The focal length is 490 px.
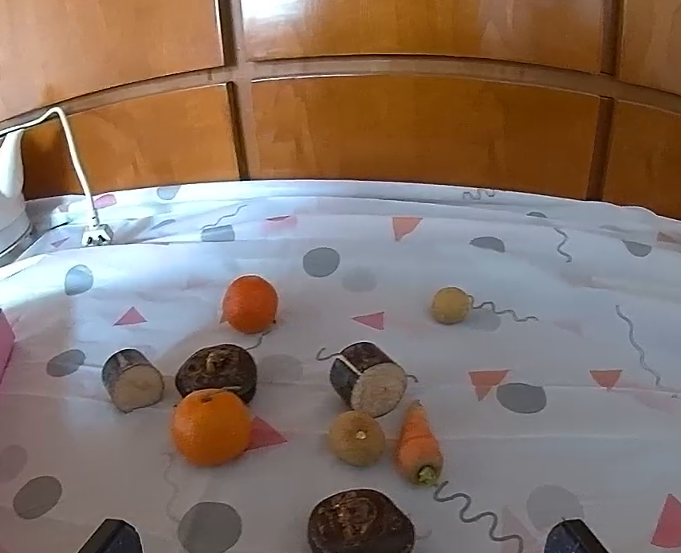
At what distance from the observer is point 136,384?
26.2cm

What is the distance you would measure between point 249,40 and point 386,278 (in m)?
0.297

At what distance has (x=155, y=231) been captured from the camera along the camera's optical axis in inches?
19.74

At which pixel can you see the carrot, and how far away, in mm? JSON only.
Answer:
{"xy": [419, 439], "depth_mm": 223}

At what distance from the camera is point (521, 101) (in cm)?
45.9

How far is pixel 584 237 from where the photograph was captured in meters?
0.380

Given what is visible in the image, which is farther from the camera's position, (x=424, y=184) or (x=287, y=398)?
(x=424, y=184)

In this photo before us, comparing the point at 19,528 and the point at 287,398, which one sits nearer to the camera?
the point at 19,528

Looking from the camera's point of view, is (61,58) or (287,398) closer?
(287,398)

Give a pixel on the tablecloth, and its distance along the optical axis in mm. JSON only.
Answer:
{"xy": [632, 315], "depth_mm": 306}

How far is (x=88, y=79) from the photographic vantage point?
1.665ft

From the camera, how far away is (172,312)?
1.185 feet

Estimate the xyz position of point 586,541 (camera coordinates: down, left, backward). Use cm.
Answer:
(5.3, -5.2, -8.1)

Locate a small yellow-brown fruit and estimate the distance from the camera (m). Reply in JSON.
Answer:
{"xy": [357, 437], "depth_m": 0.224}

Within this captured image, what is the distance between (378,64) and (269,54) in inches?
4.37

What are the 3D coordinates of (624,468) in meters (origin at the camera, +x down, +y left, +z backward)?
(0.095, -0.153, -0.215)

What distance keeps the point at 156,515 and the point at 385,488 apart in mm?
112

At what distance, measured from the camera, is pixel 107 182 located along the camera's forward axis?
0.572 metres

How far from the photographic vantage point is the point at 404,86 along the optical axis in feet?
1.560

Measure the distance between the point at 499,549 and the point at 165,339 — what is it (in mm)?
258
